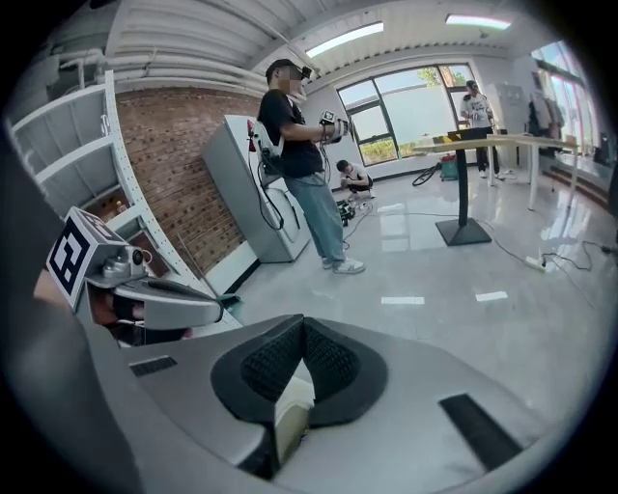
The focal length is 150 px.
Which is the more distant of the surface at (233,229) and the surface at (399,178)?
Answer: The surface at (399,178).
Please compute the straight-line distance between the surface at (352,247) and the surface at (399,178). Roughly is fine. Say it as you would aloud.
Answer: Two hundred seventy-one centimetres.
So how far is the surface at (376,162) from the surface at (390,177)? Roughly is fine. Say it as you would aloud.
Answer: Fifty-six centimetres.
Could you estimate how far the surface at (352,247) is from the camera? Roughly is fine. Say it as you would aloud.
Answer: One hundred thirty-three centimetres.
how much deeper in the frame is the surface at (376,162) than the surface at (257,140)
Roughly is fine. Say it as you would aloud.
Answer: Two hundred forty-nine centimetres.
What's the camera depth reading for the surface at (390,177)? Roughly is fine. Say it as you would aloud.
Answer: Three hundred centimetres.
